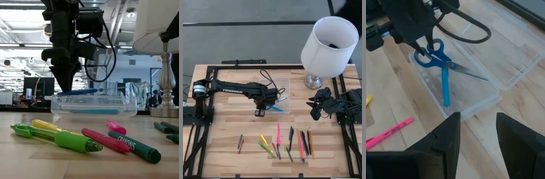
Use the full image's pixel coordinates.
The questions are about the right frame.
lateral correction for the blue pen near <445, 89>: Left.
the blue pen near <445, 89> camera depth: 14.3 inches.
